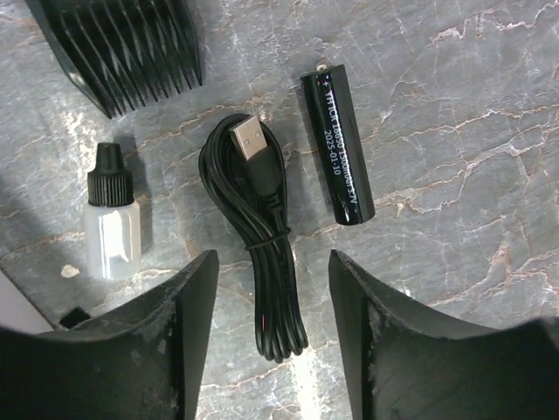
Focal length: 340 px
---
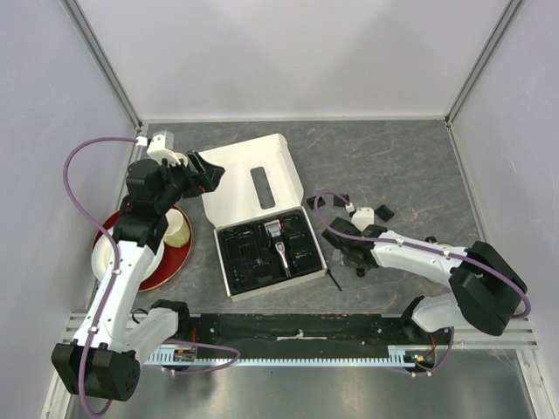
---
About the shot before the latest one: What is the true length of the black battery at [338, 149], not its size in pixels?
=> roughly 6.4cm
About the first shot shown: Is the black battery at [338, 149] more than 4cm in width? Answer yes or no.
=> no
